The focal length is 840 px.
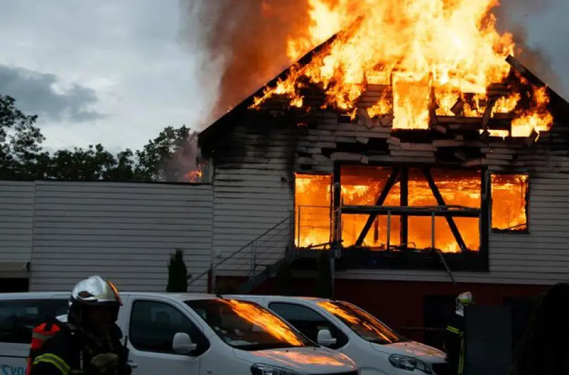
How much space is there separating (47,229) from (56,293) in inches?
462

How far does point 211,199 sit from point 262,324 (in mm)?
11946

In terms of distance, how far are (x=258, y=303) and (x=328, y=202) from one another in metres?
10.8

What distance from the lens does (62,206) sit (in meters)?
20.4

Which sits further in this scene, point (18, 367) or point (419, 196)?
point (419, 196)

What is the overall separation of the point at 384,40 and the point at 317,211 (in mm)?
4586

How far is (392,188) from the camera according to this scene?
20.7m

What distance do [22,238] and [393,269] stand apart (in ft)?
29.7

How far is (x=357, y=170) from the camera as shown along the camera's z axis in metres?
20.8

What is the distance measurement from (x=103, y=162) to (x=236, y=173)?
35915 mm

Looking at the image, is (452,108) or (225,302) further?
(452,108)

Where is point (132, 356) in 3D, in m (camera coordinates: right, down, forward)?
(-1.49, 1.66, 8.24)

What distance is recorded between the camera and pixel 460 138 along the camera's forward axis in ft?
67.6

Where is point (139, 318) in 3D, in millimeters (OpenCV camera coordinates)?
(-1470, 1331, 8500)

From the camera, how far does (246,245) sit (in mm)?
19969

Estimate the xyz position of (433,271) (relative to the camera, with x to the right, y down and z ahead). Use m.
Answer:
(3.63, 2.04, 20.42)

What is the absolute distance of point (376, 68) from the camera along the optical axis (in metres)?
20.7

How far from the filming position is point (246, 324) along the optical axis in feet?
28.1

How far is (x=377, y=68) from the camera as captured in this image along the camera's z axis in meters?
20.7

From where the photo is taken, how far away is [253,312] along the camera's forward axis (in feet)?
29.3
